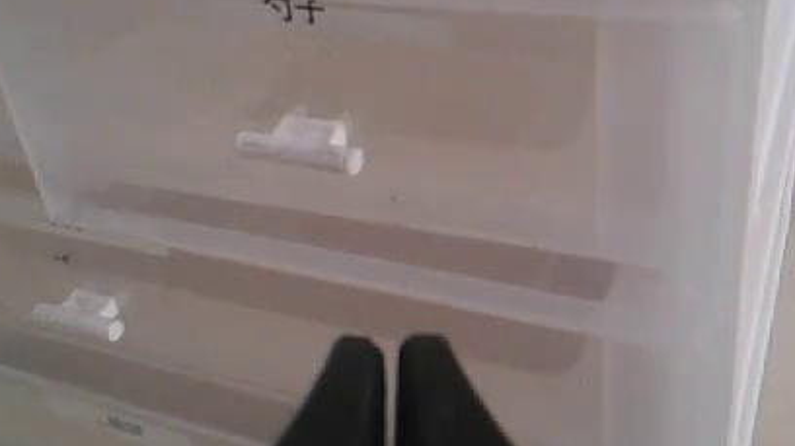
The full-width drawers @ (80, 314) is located 36.1 centimeters from the end effector's fingertips.
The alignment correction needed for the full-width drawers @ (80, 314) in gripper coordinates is 14.5 centimeters to the left and 15.6 centimeters down.
